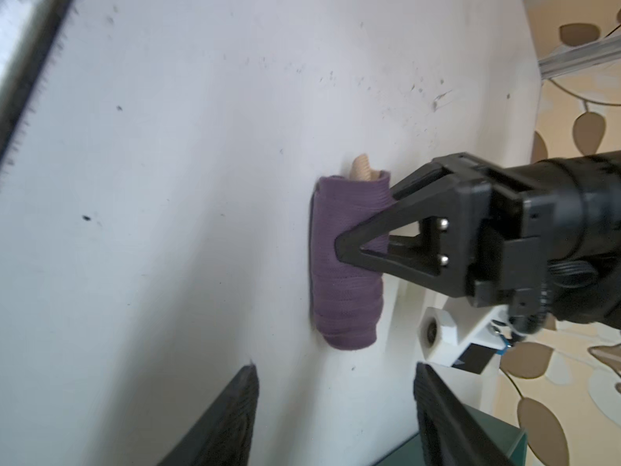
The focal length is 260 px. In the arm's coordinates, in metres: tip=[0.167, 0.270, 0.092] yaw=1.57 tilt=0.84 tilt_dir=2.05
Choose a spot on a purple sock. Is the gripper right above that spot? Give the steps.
Purple sock: at (337, 310)
Where the gripper would land: (230, 310)
Gap right in the image ≈ 0.059 m
Gap up in the image ≈ -0.010 m
Image right, in the arm's axes = (cos(yaw), sin(yaw)) = (cos(1.57), sin(1.57)) = (0.001, 1.000)
Image up, in the arm's axes = (-sin(yaw), cos(yaw)) = (-1.000, 0.001)
Move = gap right × image right + gap up × image up = 0.059 × (0.001, 1.000) + (-0.010) × (-1.000, 0.001) = (0.010, 0.059) m
Goal = tip + move = (0.167, 0.270) + (0.010, 0.059) = (0.177, 0.329) m
Length of the move = √(0.010² + 0.059²) = 0.060 m
Lined up (within 0.02 m)? 0.060 ≥ 0.02, so no
